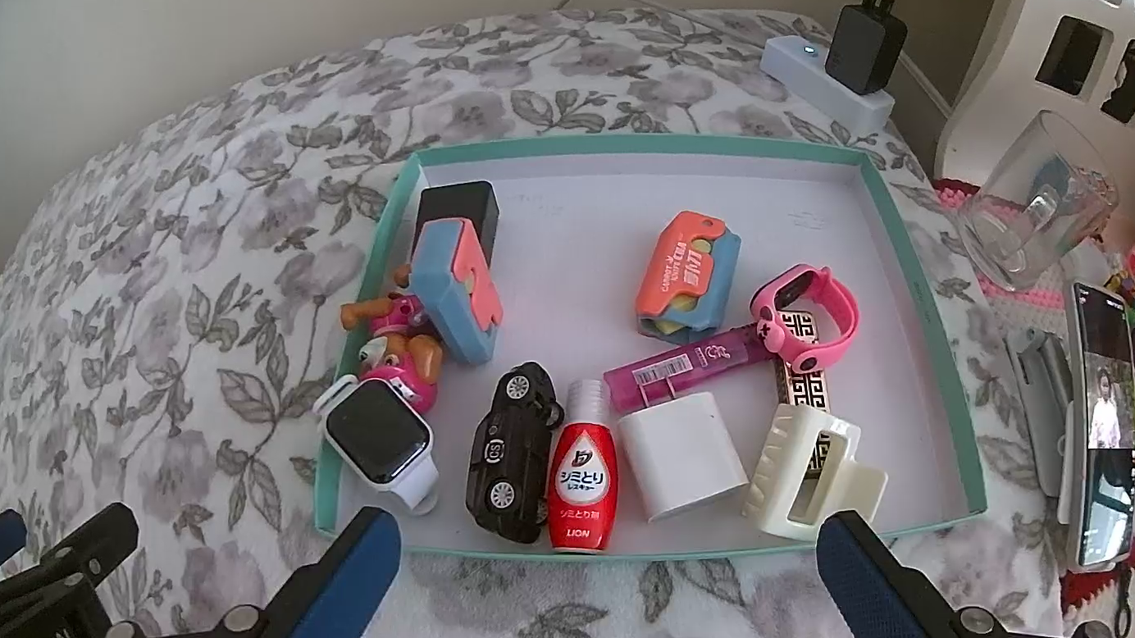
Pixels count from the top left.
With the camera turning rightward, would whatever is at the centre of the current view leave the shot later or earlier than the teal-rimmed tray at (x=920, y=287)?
earlier
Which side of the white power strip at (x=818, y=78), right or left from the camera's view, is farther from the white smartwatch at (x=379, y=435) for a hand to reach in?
right
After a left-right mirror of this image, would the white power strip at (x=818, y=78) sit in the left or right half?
left
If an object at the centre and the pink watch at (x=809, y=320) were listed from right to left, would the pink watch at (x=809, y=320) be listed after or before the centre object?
before
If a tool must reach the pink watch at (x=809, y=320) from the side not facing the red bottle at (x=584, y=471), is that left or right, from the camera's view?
right
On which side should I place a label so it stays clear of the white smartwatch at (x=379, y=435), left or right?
right
